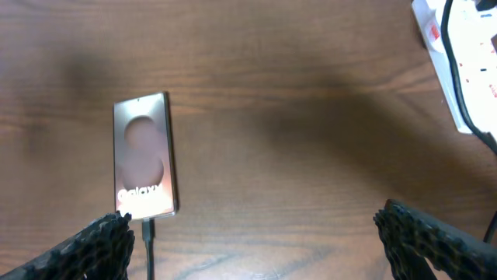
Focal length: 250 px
Let me know the length of the phone. Give it in cm. Maybe 16.4 cm.
